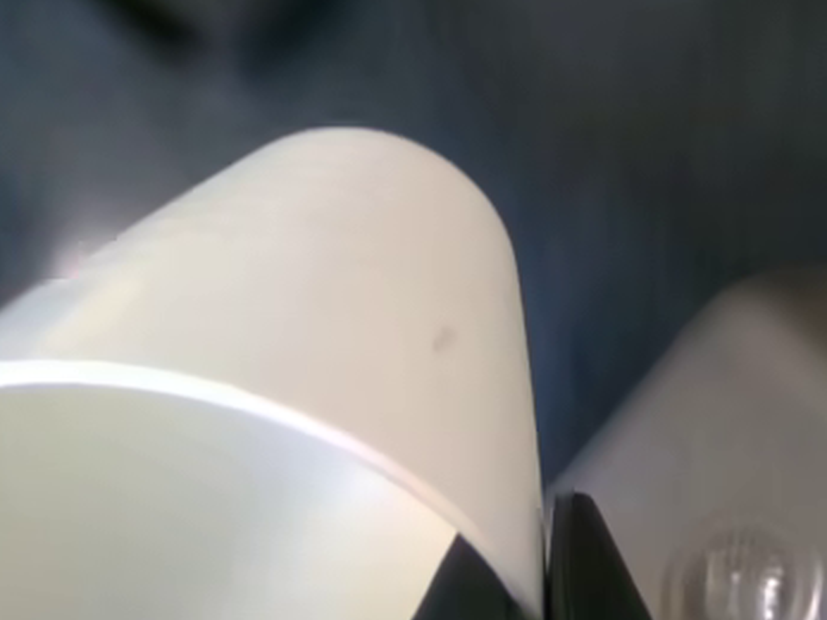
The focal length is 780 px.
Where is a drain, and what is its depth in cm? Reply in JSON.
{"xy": [744, 585], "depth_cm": 38.7}
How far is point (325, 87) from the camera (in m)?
0.365
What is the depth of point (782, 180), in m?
0.385
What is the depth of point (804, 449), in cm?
38.9
